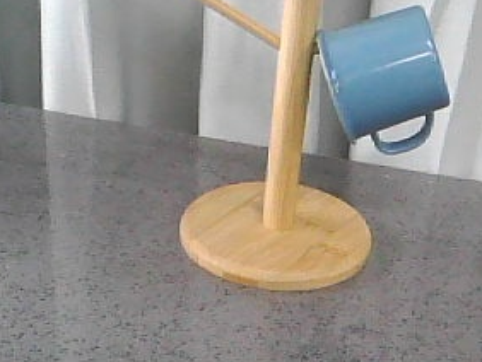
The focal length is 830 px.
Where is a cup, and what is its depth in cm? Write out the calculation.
Pixel: (382, 64)
Endpoints: (334, 99), (441, 70)
Apparent size = √((441 - 334)² + (99 - 70)²) = 111 px
Real size ≈ 6.7 cm
Depth = focal length × real size / apparent size = 830 × 6.7 / 111 = 50.1 cm
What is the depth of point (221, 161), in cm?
66.9
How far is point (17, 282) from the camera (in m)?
0.498
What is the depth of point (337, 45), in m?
0.496
